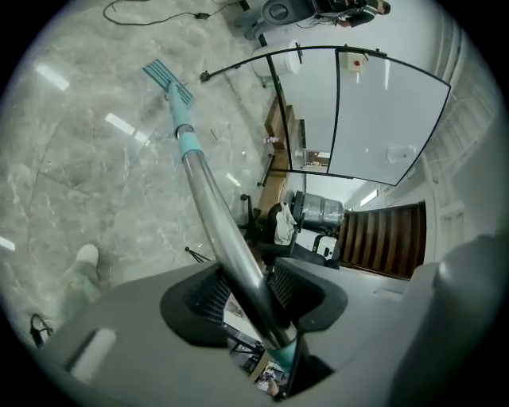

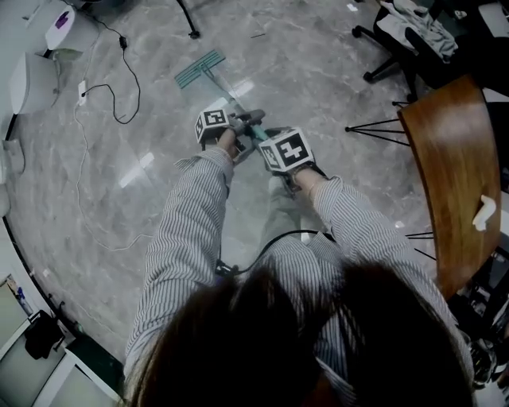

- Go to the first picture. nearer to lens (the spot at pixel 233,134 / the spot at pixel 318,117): The spot at pixel 233,134.
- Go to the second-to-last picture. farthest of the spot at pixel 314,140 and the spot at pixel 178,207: The spot at pixel 314,140.
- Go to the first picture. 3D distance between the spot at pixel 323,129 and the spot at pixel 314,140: 0.41m.
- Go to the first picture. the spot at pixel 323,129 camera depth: 2.11m.
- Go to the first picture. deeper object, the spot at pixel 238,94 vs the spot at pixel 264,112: The spot at pixel 264,112.
